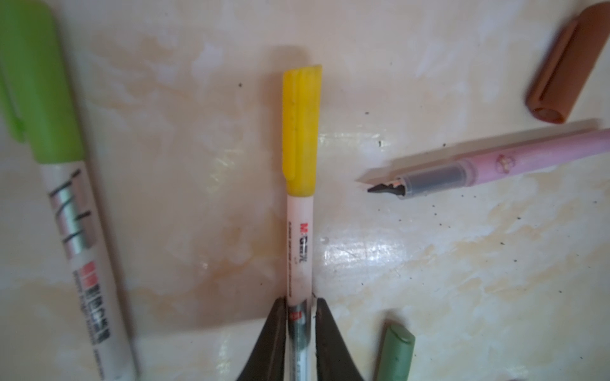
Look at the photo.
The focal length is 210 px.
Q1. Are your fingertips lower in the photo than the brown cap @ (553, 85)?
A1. Yes.

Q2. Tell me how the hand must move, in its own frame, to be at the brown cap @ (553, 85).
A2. Right by 10.5 cm; up by 8.3 cm; forward by 3.2 cm.

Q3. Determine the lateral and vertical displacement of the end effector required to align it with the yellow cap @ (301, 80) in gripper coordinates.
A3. Right by 0.1 cm; up by 8.5 cm.

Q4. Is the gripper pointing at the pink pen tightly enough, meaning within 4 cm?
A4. No.

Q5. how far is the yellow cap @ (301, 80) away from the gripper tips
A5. 8.6 cm.

